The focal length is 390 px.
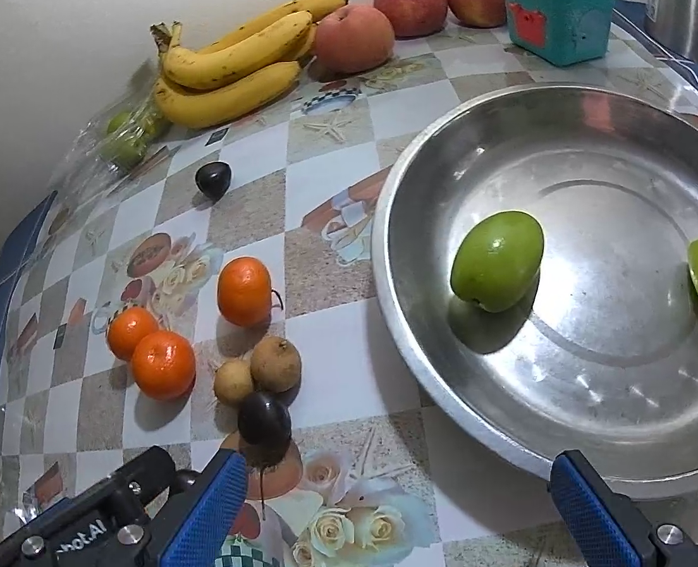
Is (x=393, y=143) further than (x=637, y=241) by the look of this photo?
Yes

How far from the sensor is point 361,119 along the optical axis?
28.2 centimetres

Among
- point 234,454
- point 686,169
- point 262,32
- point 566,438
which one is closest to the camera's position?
point 234,454

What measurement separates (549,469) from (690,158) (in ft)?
0.695

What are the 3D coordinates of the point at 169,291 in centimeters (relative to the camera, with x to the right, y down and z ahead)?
(-13.2, 0.1, 26.3)

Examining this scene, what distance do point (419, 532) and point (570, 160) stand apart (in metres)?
0.225

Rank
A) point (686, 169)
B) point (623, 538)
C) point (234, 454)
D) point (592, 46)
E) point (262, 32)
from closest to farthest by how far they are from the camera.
point (623, 538) < point (234, 454) < point (686, 169) < point (592, 46) < point (262, 32)

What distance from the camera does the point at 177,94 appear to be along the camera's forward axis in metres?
0.352

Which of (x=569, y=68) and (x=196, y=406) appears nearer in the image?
(x=196, y=406)

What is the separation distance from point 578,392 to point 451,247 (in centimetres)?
9.8

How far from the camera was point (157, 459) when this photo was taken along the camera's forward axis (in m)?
0.151

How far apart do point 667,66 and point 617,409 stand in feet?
1.115

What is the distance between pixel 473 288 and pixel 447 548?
113 mm

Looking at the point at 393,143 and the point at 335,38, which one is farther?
the point at 335,38

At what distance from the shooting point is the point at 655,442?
0.380 ft

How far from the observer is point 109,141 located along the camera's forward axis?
361 mm

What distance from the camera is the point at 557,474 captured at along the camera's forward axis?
0.297 ft

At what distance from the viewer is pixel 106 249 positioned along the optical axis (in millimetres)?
331

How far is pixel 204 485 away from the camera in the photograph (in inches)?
3.38

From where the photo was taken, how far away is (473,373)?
0.157 meters

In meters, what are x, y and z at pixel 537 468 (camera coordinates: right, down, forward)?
(0.064, 0.062, 0.110)

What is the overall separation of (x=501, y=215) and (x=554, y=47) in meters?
0.207

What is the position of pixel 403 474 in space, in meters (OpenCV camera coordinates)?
(0.023, 0.083, 0.154)
